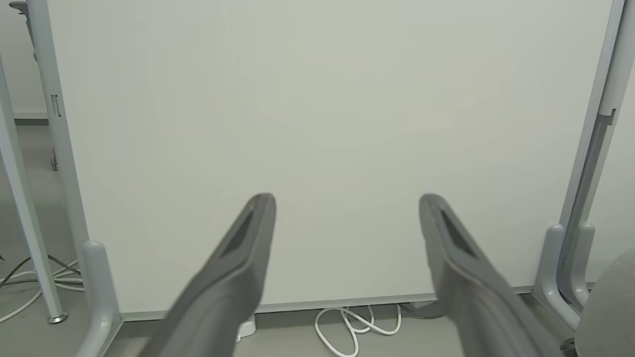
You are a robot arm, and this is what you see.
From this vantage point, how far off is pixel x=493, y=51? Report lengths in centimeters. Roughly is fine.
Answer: 65 centimeters.
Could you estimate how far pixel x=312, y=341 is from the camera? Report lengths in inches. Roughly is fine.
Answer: 32 inches.
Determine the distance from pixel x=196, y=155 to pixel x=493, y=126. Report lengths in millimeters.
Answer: 559 millimeters.
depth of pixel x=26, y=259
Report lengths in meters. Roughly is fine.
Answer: 1.11 meters.
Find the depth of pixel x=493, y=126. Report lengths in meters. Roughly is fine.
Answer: 0.70 meters.
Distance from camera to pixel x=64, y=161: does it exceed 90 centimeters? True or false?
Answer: False.
